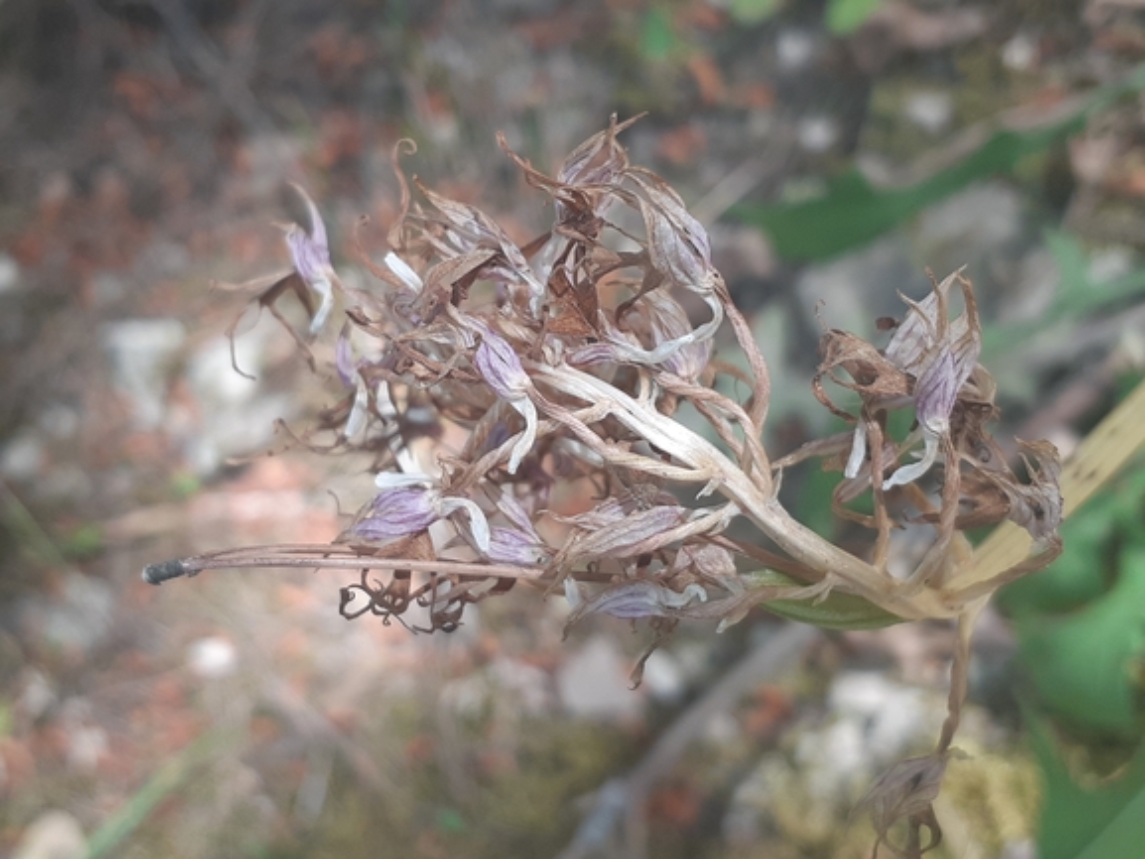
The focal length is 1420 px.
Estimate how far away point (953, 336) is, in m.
0.117
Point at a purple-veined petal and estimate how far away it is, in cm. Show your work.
Location: (312, 260)
Edges: (298, 185), (320, 328)
Span in pixels = sqrt((320 - 298)^2 + (328 - 185)^2) = 145 px
Actual span ≈ 1.3 cm
Depth = focal length * actual span / span in pixels = 1420 * 1.3 / 145 = 12.7 cm
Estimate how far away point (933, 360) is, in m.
0.116
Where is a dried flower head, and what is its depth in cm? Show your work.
Location: (614, 429)
Edges: (256, 302), (1058, 548)
Span in pixels = sqrt((1058 - 256)^2 + (548 - 302)^2) = 839 px
Actual span ≈ 7.1 cm
Depth = focal length * actual span / span in pixels = 1420 * 7.1 / 839 = 12.0 cm
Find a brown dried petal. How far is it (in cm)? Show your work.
Location: (637, 602)
Edges: (570, 613), (705, 594)
Span in pixels = sqrt((705 - 570)^2 + (613 - 594)^2) = 136 px
Actual span ≈ 1.1 cm
Depth = focal length * actual span / span in pixels = 1420 * 1.1 / 136 = 11.5 cm
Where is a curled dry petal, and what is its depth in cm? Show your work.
Location: (507, 385)
Edges: (479, 320), (528, 451)
Span in pixels = sqrt((528 - 479)^2 + (451 - 320)^2) = 140 px
Actual span ≈ 1.1 cm
Depth = focal length * actual span / span in pixels = 1420 * 1.1 / 140 = 11.2 cm
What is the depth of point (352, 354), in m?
0.132
